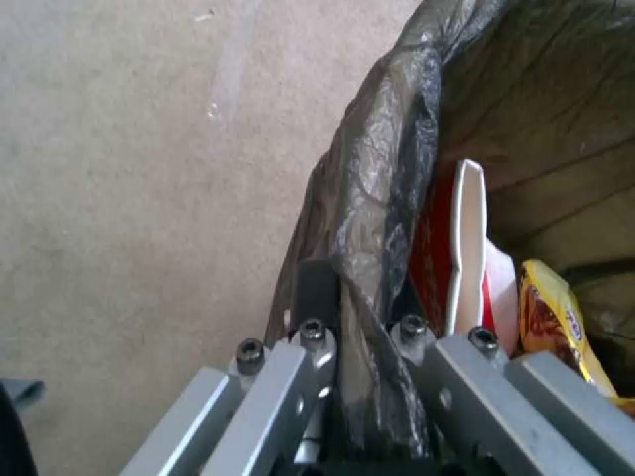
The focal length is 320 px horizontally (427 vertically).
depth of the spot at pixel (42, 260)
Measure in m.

Measured from the camera, the spot at pixel (42, 260) is 0.395m away.

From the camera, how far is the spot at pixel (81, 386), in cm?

Relative to the camera, the spot at pixel (81, 386) sits at a depth of 36.0cm.

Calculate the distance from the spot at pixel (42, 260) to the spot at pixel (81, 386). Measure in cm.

Measured point to point, the spot at pixel (42, 260) and the spot at pixel (81, 386) are 13.3cm apart.

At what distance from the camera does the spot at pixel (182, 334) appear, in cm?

The spot at pixel (182, 334) is at a depth of 39.3cm.

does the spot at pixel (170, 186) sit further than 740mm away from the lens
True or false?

false

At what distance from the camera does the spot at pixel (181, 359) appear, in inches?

The camera is separated from the spot at pixel (181, 359) by 15.1in.

